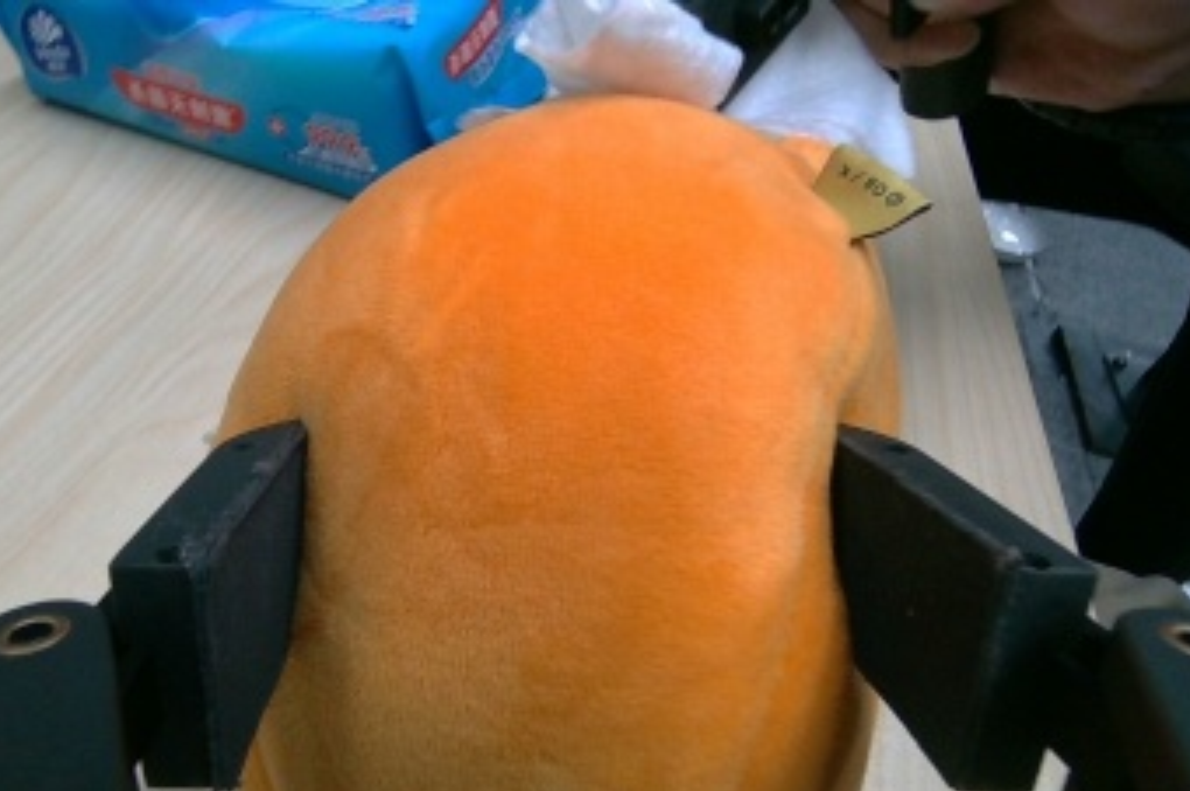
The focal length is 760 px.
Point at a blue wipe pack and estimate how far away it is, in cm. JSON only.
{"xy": [313, 89], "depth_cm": 25.7}
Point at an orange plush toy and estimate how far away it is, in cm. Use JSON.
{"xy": [575, 348], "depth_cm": 8.0}
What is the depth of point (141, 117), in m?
0.299
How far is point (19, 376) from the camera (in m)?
0.221
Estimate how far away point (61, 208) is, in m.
0.277
